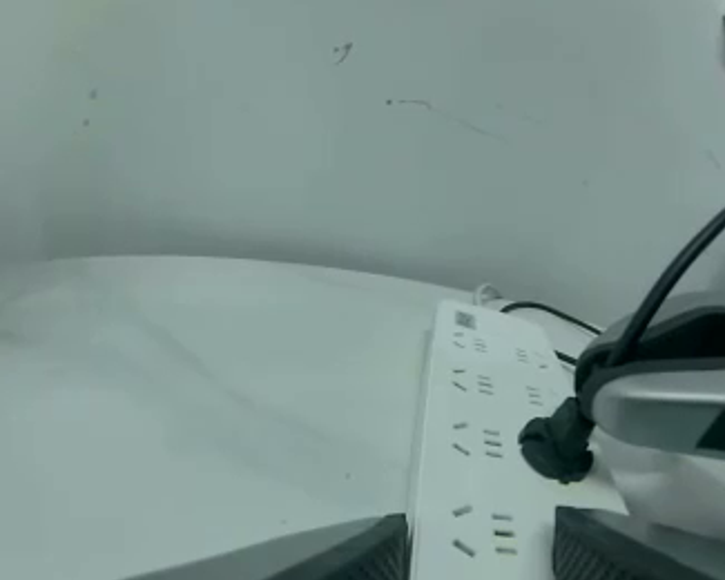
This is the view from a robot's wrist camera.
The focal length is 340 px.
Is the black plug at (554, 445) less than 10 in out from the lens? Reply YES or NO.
YES.
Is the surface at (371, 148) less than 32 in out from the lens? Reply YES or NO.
YES.
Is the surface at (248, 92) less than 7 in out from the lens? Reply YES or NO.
NO.
